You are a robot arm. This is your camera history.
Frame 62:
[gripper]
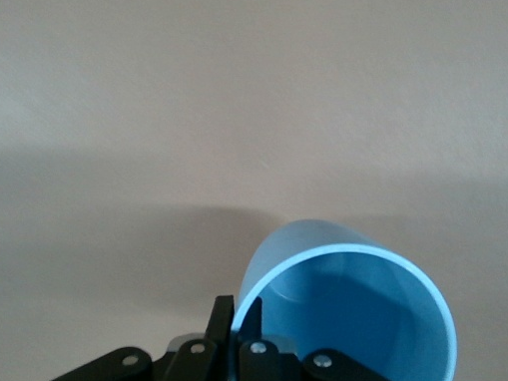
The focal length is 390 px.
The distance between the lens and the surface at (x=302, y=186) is 0.281 meters.
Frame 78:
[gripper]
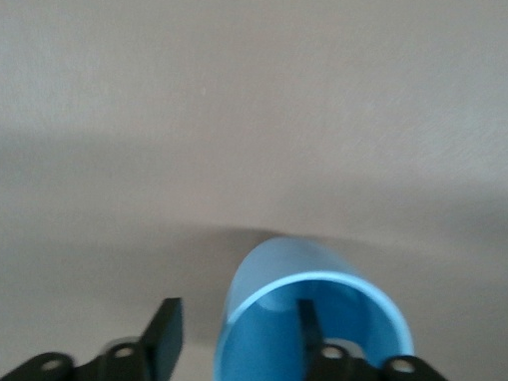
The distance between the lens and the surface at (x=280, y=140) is 0.240 meters.
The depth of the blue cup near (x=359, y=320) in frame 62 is 0.196 meters.
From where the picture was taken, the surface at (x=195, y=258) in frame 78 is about 0.247 meters away.
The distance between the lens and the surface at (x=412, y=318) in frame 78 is 0.256 meters.
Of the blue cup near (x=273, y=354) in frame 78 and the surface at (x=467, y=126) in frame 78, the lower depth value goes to the blue cup near (x=273, y=354) in frame 78.
